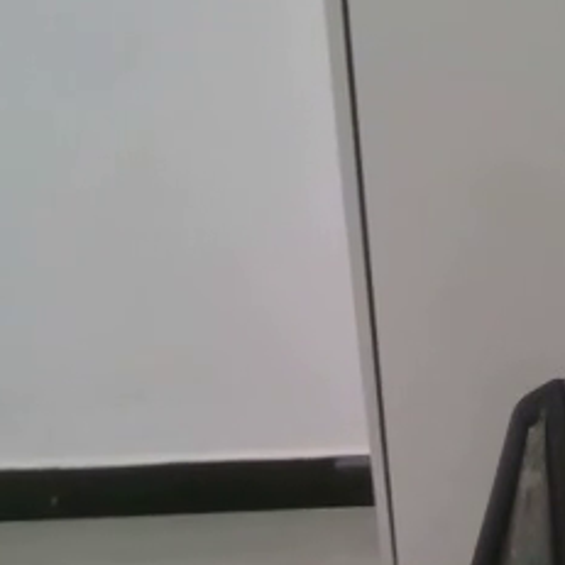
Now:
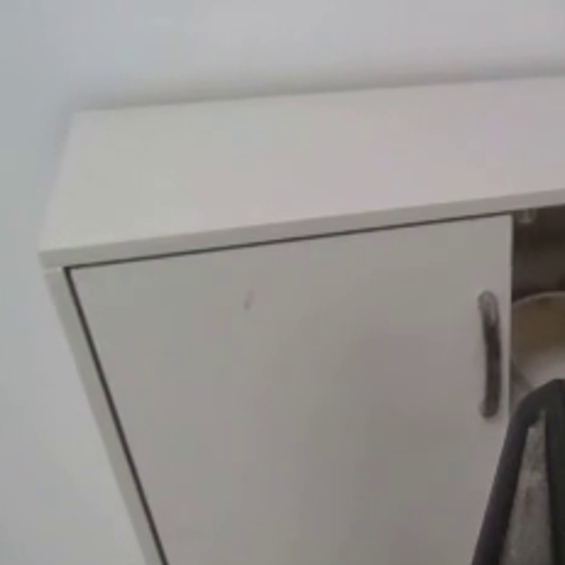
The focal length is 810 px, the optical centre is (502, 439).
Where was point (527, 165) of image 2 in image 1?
out of view
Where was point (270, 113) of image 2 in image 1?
out of view
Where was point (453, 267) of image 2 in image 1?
out of view
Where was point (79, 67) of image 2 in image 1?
out of view
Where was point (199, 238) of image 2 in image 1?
out of view
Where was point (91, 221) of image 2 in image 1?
out of view
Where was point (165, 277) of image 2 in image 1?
out of view
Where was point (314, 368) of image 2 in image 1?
out of view
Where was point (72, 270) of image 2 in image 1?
out of view
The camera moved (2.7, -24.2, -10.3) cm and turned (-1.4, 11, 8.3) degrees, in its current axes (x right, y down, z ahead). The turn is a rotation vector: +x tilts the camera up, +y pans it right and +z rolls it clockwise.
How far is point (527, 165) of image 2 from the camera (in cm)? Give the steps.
Same point in image 1: out of view, so can't triangulate
Depth ~ 43.1 cm
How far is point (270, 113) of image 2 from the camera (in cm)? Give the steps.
Same point in image 1: out of view, so can't triangulate
Depth ~ 50.7 cm
